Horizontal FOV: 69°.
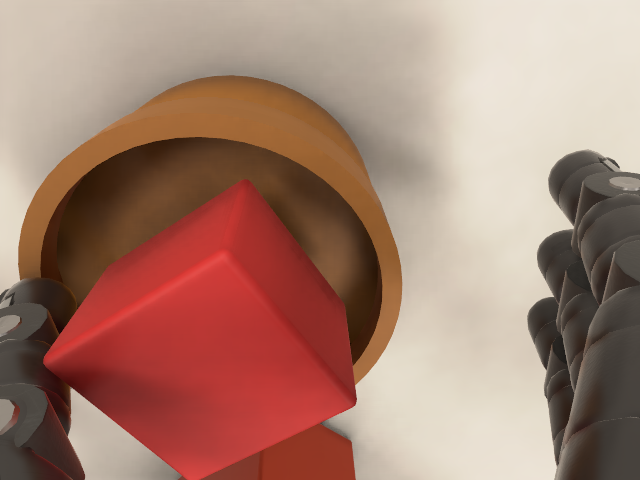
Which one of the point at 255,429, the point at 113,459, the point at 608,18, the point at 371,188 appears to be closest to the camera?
the point at 255,429

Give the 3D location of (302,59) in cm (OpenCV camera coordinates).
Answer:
(-0.6, -6.5, 16.8)

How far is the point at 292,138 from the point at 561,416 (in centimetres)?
9.2

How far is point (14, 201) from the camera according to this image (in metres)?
0.190

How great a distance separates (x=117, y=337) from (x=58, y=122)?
0.386 ft

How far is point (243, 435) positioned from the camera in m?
0.110

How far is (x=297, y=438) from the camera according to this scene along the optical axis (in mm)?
234

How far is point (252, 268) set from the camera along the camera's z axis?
3.67 inches

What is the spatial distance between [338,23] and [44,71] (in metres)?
0.106

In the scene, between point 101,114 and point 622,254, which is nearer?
point 622,254

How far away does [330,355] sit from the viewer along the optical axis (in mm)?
107

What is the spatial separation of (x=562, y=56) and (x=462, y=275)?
0.097 meters

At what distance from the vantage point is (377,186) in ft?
0.630

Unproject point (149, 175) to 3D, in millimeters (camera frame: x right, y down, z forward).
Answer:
(-51, -19, 141)

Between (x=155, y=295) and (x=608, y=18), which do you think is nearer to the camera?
(x=155, y=295)

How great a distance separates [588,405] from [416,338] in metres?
0.180

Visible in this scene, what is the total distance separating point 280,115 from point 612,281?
0.291 ft

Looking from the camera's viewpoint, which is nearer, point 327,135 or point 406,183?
point 327,135

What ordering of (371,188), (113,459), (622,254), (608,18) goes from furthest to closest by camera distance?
1. (113,459)
2. (608,18)
3. (371,188)
4. (622,254)

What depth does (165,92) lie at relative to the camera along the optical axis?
16.2 centimetres

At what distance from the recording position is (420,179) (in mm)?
191

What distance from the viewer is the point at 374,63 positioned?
0.170 m

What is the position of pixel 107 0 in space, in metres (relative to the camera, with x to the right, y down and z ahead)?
(-0.071, -0.080, 0.157)
